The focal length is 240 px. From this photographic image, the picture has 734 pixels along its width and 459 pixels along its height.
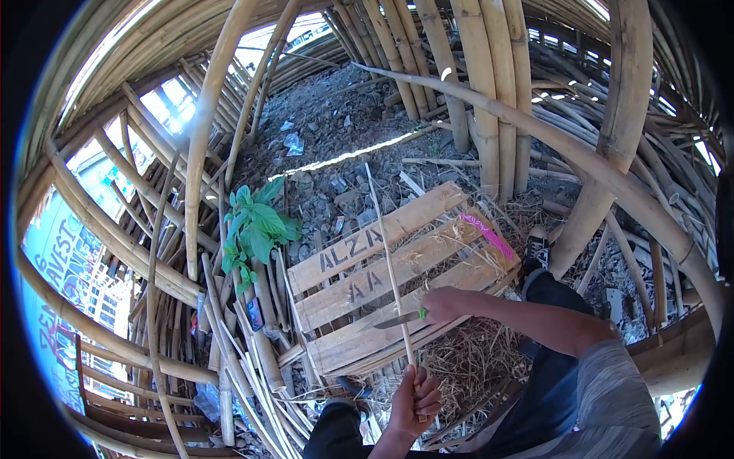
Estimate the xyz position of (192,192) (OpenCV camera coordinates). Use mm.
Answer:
(-670, -120, 662)

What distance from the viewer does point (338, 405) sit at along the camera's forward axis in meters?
0.585

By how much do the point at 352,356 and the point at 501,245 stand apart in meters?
0.472

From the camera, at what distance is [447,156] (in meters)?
1.368

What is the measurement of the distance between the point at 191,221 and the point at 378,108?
66.95 inches

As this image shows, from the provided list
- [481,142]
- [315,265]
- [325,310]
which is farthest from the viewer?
[481,142]

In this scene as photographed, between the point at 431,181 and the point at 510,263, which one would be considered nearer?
the point at 510,263

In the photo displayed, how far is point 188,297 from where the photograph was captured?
101.1 centimetres

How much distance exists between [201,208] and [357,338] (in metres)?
1.838

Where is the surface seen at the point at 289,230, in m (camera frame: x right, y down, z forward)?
(-0.451, 0.026, 1.176)

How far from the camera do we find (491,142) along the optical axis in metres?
0.748

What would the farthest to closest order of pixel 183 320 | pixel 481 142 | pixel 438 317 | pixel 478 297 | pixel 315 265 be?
pixel 183 320, pixel 481 142, pixel 315 265, pixel 438 317, pixel 478 297

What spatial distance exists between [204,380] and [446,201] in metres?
1.478

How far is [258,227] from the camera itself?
1.019 m

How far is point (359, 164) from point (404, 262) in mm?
1072

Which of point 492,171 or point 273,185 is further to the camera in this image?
point 273,185

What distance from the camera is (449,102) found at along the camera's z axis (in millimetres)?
1077

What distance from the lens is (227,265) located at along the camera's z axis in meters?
1.103

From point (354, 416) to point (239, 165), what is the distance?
245.1 centimetres

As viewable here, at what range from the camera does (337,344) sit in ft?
1.736

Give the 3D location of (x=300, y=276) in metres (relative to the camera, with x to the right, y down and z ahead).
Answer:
(-0.224, 0.153, 0.666)

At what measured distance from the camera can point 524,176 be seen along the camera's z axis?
3.082 feet

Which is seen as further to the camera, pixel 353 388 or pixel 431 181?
pixel 431 181
